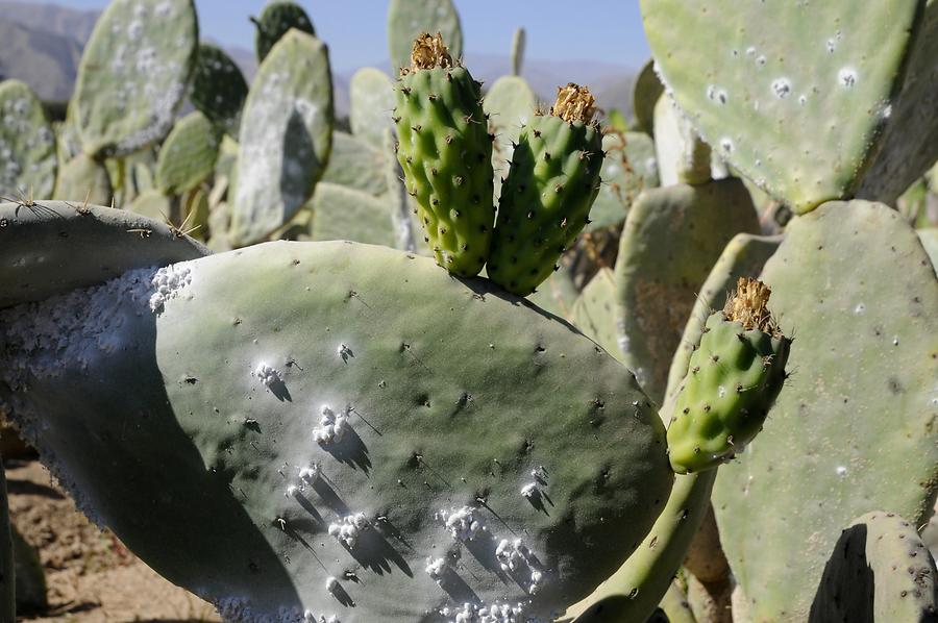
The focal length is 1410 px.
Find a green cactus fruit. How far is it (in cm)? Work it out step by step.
Pixel: (446, 156)
Edges: (425, 35), (467, 275)
Apparent span = √((467 − 425)² + (275 − 35)²) = 244 px
Actual span ≈ 8.0 cm
Depth = focal length × actual span ÷ apparent span = 1410 × 8.0 ÷ 244 = 46.2 cm
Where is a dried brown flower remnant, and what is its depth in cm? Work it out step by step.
Pixel: (751, 306)
Edges: (736, 283), (774, 337)
Apparent span = √((774 − 736)² + (337 − 283)²) = 66 px
Actual span ≈ 2.2 cm
Depth = focal length × actual span ÷ apparent span = 1410 × 2.2 ÷ 66 = 47.0 cm
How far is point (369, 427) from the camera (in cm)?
48.9
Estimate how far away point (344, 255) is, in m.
0.489
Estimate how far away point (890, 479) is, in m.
0.602
